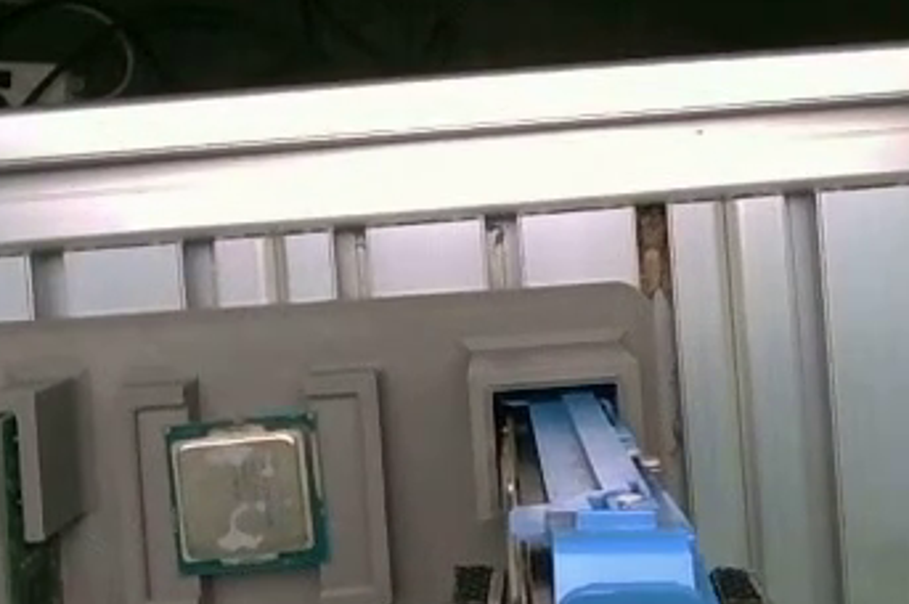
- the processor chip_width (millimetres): 35
